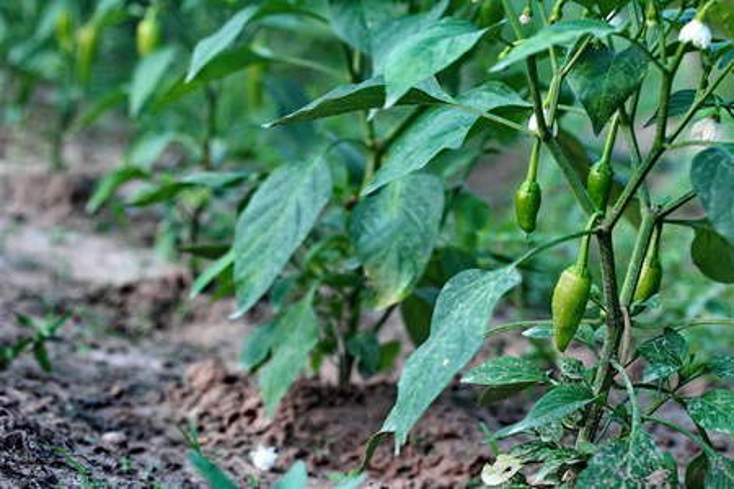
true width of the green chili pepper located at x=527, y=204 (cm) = 1
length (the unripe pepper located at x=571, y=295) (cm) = 6
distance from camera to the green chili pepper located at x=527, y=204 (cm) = 53
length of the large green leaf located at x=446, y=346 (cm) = 11
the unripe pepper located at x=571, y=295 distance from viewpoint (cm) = 50
